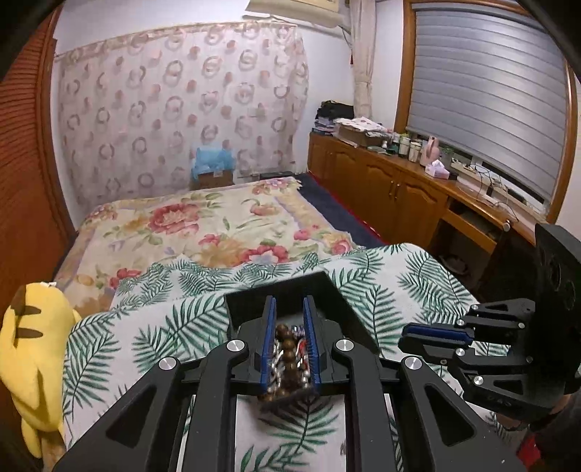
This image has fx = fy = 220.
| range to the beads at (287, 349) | 222 millimeters. |
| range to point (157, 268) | 627 millimeters. |
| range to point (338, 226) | 1039 millimeters. |
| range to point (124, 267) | 681 millimeters. |
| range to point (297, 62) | 1559 millimeters. |
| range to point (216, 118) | 1642 millimeters. |
